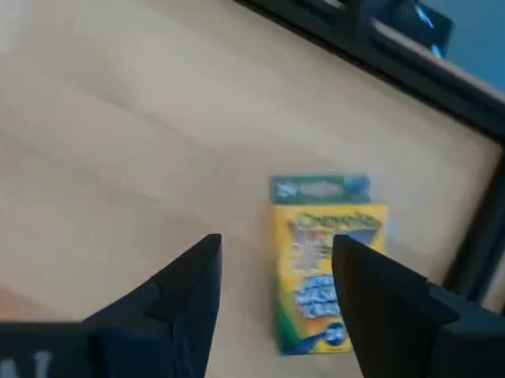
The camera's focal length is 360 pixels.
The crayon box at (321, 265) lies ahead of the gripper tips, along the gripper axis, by 10.1 centimeters.
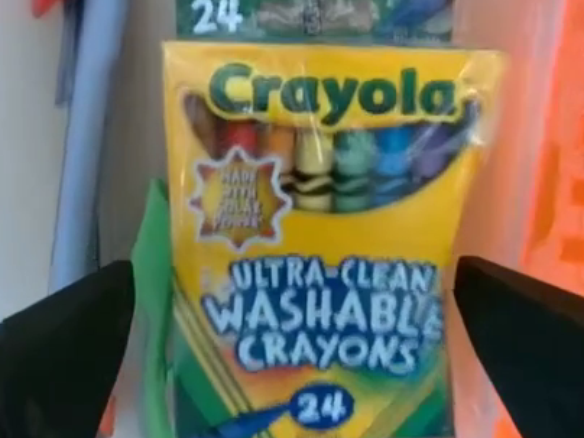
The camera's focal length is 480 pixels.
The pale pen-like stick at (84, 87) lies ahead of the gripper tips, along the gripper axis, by 3.6 centimeters.
